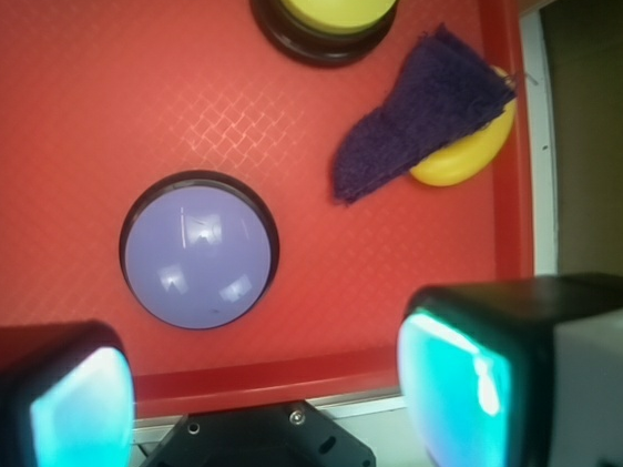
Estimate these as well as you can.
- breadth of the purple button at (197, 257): 3.1 inches.
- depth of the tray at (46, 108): 7.7 inches.
